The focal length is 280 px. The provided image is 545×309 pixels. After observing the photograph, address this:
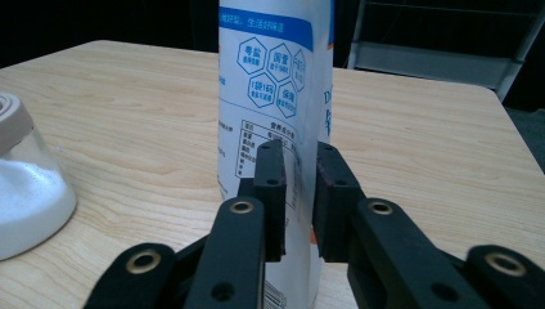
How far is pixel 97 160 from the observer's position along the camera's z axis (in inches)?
11.09

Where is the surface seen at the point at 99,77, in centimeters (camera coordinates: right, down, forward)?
(-28.7, -12.7, 46.2)

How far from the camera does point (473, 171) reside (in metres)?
0.261

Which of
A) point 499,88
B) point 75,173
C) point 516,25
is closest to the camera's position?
point 75,173

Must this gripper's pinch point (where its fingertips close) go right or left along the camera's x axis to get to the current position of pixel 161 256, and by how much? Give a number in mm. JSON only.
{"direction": "left", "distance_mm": 32}

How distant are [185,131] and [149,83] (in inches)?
6.94

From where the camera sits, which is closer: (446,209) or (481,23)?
(446,209)

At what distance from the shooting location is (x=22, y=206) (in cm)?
18.4

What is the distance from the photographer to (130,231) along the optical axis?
8.30 inches

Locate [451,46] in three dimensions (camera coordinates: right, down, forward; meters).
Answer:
(0.870, -0.519, 1.342)

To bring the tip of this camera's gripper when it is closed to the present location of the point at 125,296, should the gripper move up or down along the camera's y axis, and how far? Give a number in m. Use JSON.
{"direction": "down", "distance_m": 0.018}

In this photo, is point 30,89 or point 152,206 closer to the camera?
point 152,206

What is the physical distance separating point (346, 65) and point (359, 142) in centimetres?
145.4

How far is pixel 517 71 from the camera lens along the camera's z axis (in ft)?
4.123

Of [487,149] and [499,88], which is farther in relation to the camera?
[499,88]

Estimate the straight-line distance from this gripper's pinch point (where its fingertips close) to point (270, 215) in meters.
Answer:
0.039

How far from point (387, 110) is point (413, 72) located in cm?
132.3

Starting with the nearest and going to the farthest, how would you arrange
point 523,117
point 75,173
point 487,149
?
point 75,173 < point 487,149 < point 523,117

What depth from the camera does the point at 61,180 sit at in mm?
213

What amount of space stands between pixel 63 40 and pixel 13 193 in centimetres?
138.2

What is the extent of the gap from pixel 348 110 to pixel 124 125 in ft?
0.922

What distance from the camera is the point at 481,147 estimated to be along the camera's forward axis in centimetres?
29.3

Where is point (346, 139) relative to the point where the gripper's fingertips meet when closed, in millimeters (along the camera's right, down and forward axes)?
(73, -23, 194)

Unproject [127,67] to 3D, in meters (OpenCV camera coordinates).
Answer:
(-0.260, -0.157, 0.502)

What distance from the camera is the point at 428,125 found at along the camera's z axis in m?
0.329

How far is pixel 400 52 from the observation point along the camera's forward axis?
1.461 metres

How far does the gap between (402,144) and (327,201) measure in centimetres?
25.6
